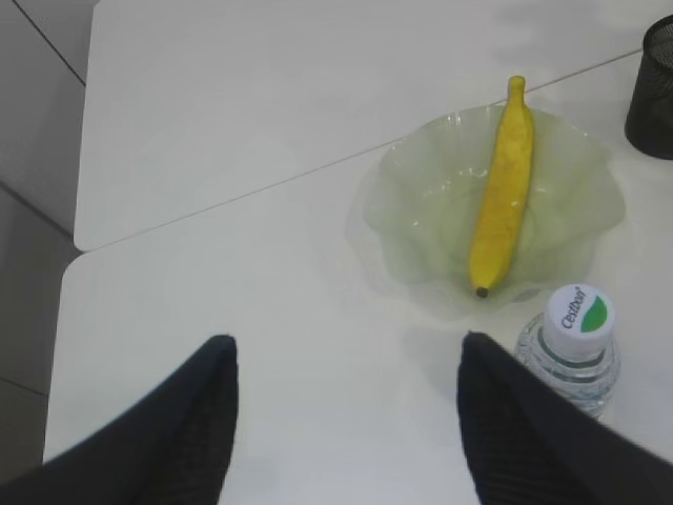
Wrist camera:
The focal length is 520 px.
- Judging by depth only, is the bottle cap @ (x=580, y=312) nearer to the viewer than the surface at (x=318, y=445)? Answer yes or no.
- Yes
- Between the surface at (x=478, y=224) and the surface at (x=66, y=117), which is further from where the shot was taken?
- The surface at (x=66, y=117)
- Is the surface at (x=26, y=218) less than 20 inches out from the lens? Answer yes or no.
- No
- i need the depth for the surface at (x=490, y=125)
- 20.2 inches
- What's the z-distance of the surface at (x=628, y=241) from the camera?
- 18.1 inches
- What distance is the surface at (x=248, y=422) from the camera at?
- 18.0 inches
